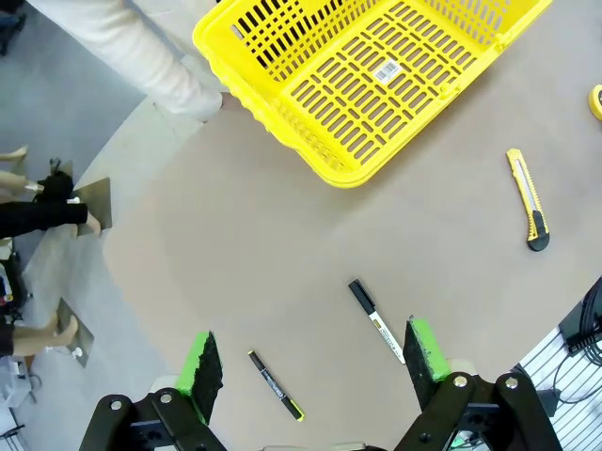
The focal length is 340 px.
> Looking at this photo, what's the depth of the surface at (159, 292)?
541 mm
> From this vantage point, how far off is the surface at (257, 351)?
491 mm
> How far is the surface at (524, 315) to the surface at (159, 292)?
574 mm
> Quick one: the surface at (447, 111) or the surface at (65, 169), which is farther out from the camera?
the surface at (65, 169)
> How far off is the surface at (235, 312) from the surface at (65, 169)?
1999 mm
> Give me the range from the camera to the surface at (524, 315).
393 mm
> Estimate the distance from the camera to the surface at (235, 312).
502 mm
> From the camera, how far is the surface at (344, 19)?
444 mm
